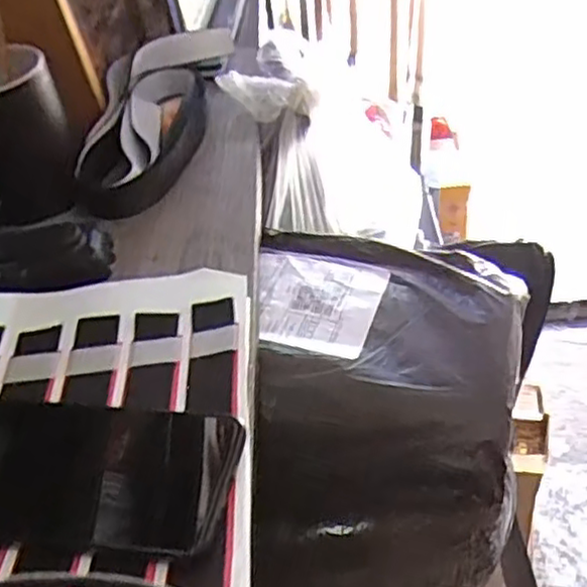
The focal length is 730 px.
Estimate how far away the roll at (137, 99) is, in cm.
59.5
